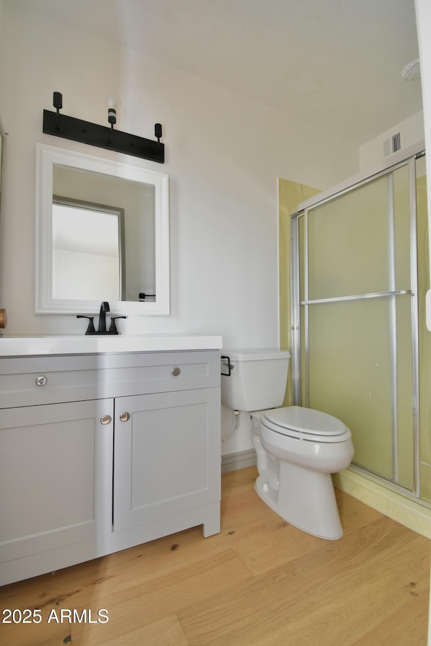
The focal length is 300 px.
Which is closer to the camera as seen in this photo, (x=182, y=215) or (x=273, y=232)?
(x=182, y=215)

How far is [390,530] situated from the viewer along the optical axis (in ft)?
4.26

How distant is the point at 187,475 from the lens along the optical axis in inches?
47.2

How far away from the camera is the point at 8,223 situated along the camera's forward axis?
133 cm

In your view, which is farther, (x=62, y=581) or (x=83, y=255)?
(x=83, y=255)

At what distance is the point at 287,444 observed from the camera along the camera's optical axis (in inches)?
52.0

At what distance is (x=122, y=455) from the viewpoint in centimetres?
108

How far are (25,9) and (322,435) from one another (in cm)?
232

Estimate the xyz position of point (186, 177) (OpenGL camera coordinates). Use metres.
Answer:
(-0.17, 0.85, -1.74)

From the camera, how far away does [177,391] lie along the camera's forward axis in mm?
1194

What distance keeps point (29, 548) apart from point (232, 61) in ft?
7.85

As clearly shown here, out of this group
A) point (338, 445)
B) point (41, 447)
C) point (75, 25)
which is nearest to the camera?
point (41, 447)

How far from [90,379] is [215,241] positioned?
1124mm

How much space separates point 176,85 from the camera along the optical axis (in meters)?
1.71

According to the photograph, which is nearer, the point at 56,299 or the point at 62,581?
the point at 62,581

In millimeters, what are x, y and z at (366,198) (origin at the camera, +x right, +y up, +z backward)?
(846, 699, -1686)

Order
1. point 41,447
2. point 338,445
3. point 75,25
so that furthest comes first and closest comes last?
point 75,25 > point 338,445 > point 41,447

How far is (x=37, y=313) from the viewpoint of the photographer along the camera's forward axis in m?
1.35

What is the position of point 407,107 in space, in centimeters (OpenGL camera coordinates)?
(129, 145, -202)

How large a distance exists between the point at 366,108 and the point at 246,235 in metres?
1.23

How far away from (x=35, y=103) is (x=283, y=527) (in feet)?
7.33

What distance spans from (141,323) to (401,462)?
1.49 metres

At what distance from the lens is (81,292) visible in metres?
1.45
